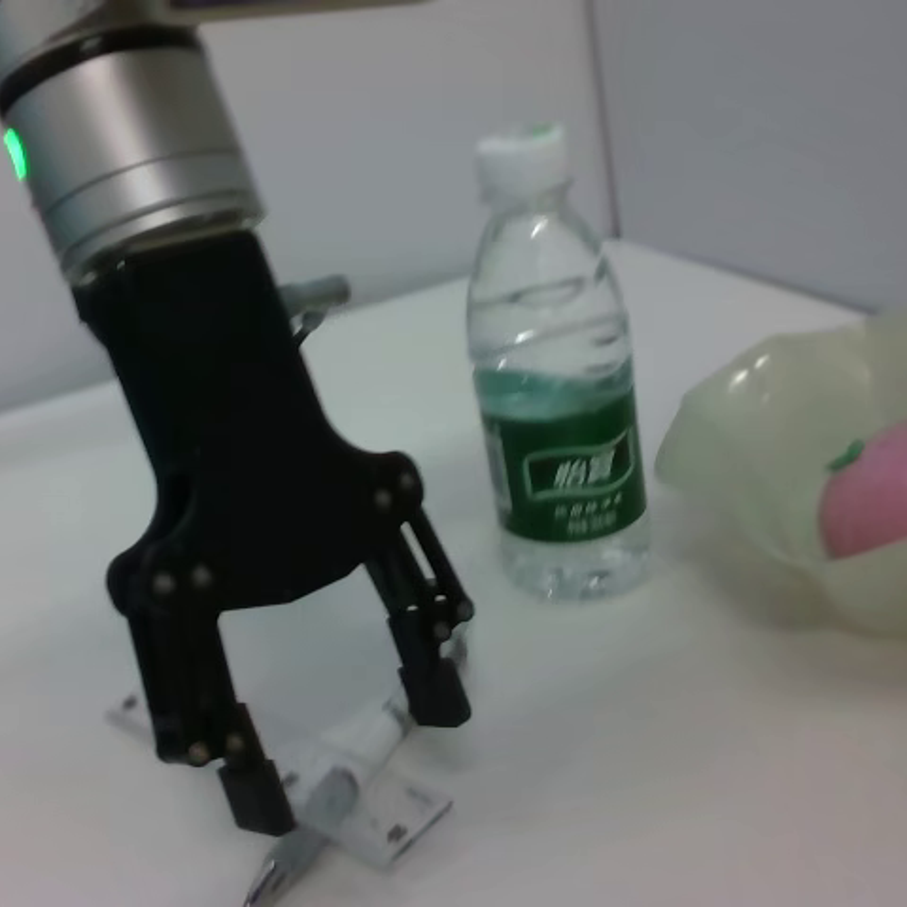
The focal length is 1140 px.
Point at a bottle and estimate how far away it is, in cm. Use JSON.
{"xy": [560, 433], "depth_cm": 41.1}
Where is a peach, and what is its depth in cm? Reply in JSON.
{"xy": [896, 496], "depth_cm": 38.3}
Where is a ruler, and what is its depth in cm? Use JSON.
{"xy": [382, 815], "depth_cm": 35.4}
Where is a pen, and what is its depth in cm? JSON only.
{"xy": [301, 855], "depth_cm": 34.5}
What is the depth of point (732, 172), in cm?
72.8
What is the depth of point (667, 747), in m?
0.36
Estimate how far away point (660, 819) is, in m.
0.34
